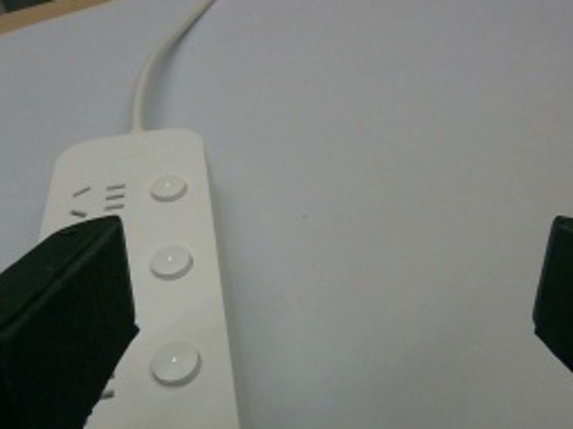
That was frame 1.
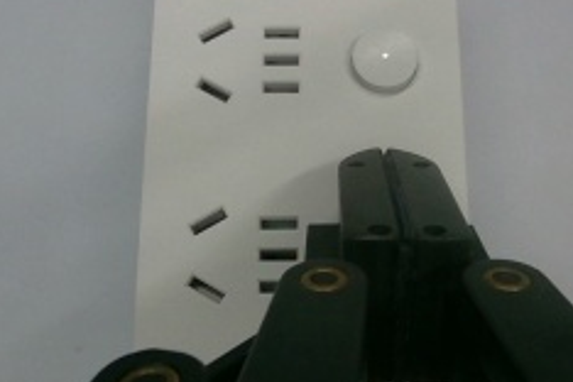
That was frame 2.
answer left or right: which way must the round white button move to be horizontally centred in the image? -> left
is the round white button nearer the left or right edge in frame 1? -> left
